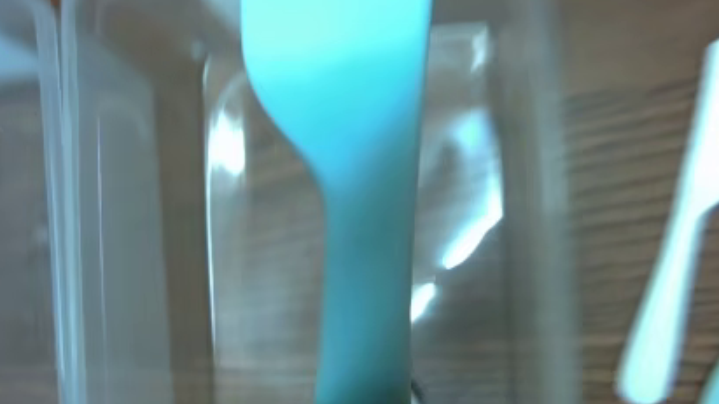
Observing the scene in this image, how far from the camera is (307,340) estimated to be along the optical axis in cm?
29.8

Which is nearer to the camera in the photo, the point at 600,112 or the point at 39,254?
the point at 600,112

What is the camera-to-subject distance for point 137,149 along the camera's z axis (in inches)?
12.85

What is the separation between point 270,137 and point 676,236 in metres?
0.209

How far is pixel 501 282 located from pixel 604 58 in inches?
4.73

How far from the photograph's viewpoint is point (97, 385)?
0.321 metres

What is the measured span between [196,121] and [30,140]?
11.1 centimetres

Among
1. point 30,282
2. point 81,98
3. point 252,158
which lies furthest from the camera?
point 30,282

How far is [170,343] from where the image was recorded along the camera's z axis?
314 millimetres

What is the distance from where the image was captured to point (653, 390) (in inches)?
10.39

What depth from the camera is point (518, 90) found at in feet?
0.943

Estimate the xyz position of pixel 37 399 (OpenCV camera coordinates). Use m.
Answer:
(-0.192, 0.118, 0.328)

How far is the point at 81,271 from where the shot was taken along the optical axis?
223 millimetres

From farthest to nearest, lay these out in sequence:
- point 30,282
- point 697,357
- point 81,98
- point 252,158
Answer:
point 30,282 → point 252,158 → point 697,357 → point 81,98

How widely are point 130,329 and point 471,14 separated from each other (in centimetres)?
25.4

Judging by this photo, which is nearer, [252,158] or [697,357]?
[697,357]

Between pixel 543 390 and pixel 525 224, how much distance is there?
8.2 cm

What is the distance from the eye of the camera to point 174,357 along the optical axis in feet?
1.026

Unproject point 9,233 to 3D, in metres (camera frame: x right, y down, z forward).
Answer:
(-0.213, 0.019, 0.340)

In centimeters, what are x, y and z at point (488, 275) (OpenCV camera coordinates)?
(6.4, 3.7, 28.3)

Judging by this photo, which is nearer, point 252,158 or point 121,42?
point 121,42

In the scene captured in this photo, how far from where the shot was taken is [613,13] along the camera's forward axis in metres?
0.282

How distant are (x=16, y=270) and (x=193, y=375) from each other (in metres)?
0.131
